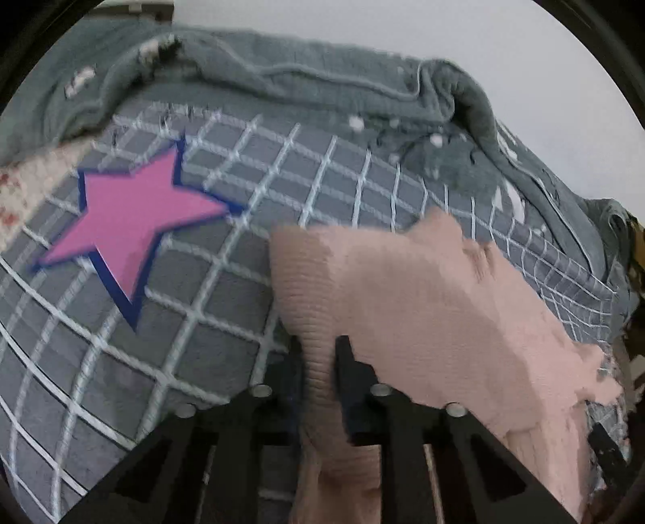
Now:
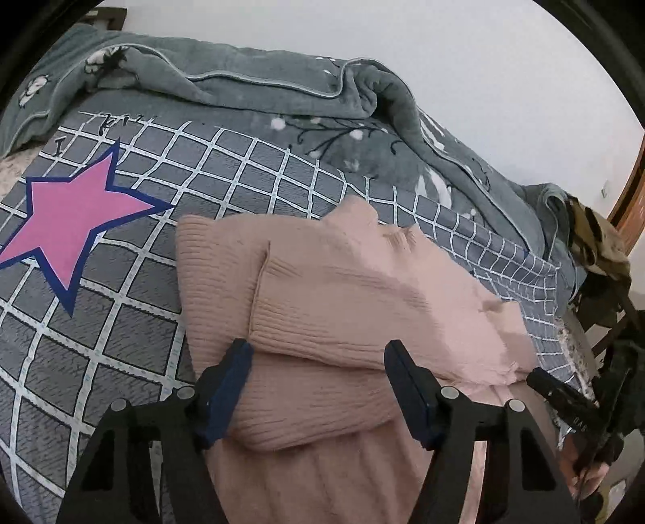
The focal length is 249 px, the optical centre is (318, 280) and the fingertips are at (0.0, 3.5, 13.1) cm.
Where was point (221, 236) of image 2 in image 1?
[321, 248]
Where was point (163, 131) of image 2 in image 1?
[233, 127]
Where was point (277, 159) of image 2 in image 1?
[358, 162]
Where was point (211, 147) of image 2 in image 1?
[288, 146]
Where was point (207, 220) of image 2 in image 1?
[303, 230]
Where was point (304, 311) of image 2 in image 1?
[398, 333]
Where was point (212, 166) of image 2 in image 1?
[290, 167]
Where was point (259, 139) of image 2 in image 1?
[338, 139]
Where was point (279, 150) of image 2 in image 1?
[359, 152]
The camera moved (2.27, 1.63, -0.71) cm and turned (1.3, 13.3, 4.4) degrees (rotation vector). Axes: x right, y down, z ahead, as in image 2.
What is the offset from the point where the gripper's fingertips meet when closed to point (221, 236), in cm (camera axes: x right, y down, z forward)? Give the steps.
Match in image 1: (321, 248)
Lens distortion: too large to triangulate
Depth ≈ 13.6 cm
Right of the camera ≈ -5.7 cm
Down from the camera ≈ -2.6 cm
From the fingertips = (right, down, depth) - fingertips = (-5.7, -2.6, 13.6) - (0.0, 3.5, 13.1) = (-5.7, -6.1, 0.5) cm
If I closed now, would that point be between the fingertips? no
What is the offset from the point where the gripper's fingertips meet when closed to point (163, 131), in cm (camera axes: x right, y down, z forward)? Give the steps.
Match in image 1: (233, 127)
Lens distortion: too large to triangulate
Depth ≈ 19.2 cm
Right of the camera ≈ -16.7 cm
Down from the camera ≈ -16.0 cm
From the fingertips = (right, down, depth) - fingertips = (-16.7, -16.0, 19.2) - (0.0, 3.5, 13.1) = (-16.7, -19.5, 6.1) cm
If I closed now, would that point be between the fingertips? no
